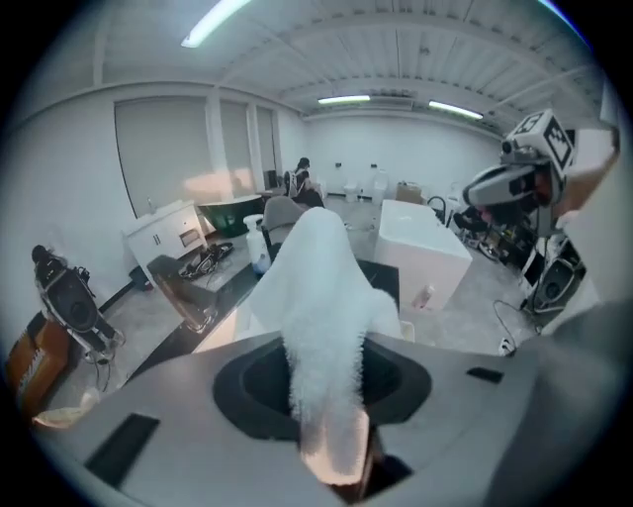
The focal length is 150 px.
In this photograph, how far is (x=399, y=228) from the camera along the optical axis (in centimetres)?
205.7

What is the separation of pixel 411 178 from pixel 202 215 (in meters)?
5.141

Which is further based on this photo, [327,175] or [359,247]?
[327,175]

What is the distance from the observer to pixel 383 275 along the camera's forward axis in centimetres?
44.3

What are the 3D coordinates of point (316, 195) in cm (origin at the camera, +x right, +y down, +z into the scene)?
(-4.8, -112.4, 267.8)

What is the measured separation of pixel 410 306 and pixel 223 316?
1.417m

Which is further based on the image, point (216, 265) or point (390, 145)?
point (390, 145)

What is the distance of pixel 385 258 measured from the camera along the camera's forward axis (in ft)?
3.648

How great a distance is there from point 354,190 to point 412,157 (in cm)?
192.3

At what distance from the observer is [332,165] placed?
438.4 cm

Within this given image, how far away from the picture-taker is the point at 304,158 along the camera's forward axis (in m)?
2.322

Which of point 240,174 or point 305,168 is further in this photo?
point 240,174

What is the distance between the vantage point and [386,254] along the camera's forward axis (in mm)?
1093

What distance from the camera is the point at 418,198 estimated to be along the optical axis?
132.52 inches

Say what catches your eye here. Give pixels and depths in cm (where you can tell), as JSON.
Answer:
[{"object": "towel", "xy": [321, 298]}, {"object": "dark faucet", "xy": [183, 288], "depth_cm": 23.0}]

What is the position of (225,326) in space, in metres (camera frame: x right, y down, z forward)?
(-0.229, 0.171, 0.308)

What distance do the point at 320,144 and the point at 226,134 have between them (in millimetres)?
2938

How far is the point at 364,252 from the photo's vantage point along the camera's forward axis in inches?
76.86
